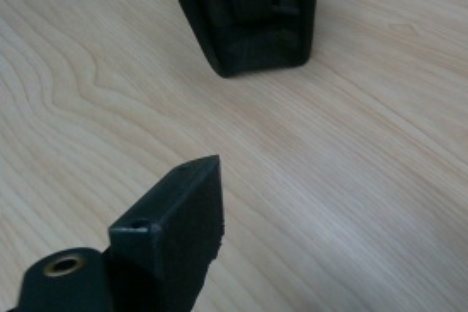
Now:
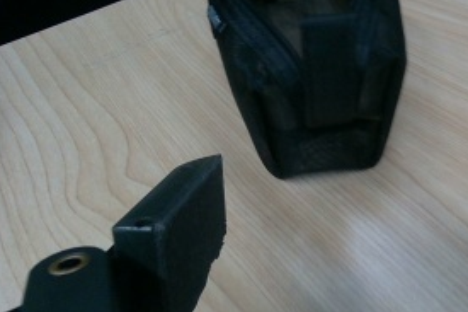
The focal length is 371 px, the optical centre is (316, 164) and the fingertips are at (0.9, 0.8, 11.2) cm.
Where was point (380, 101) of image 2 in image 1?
out of view
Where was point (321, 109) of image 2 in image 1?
[246, 1]
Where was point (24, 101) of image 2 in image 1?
out of view
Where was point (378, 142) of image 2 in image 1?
[304, 41]
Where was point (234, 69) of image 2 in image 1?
out of view
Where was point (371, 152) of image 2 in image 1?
[299, 50]
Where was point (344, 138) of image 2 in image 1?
[274, 37]
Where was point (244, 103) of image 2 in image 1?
[185, 1]
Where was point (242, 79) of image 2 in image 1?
out of view
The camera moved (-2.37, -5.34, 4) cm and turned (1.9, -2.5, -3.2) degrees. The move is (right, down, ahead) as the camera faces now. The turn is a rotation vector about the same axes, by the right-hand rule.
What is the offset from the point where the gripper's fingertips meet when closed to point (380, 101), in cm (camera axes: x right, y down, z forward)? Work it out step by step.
Match in image 1: out of view, so can't triangulate
Depth by eye: about 15.3 cm
Right of the camera = (x - centre x) * depth / focal length = (380 - 316) * 15.3 / 371 = 2.6 cm
Down from the camera = (y - centre y) * depth / focal length = (101 - 164) * 15.3 / 371 = -2.6 cm
Offset = (right, down, depth) - fingertips = (2.6, -2.6, 15.3) - (0.9, 0.8, 11.2) = (1.7, -3.4, 4.1) cm
Would closing now pinch that exact spot? no
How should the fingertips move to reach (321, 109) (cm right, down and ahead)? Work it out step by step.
Match in image 1: (246, 1)
Lens distortion: small
Without the rotation = (246, 1) rotated by (-1.9, 2.5, 3.2) degrees = (272, 13)
Parallax in y = 13 - 109 = -96 px
Pixels from centre = 13 - 164 = -151 px
Depth = (focal length * move down - pixels from centre * move ahead) / parallax = (371 * (-5.34) - (-151) * 4) / (-96) = (-1981.14 - (-604)) / (-96) = -1377.14 / (-96) = 14.3 cm
Right of the camera = (x - centre x) * depth / focal length = (321 - 316) * 14.3 / 371 = 0.2 cm
Down from the camera = (y - centre y) * depth / focal length = (109 - 164) * 14.3 / 371 = -2.1 cm
Offset = (right, down, depth) - fingertips = (0.2, -2.1, 14.3) - (0.9, 0.8, 11.2) = (-0.7, -2.9, 3.1) cm
Would closing now pinch that exact spot? no
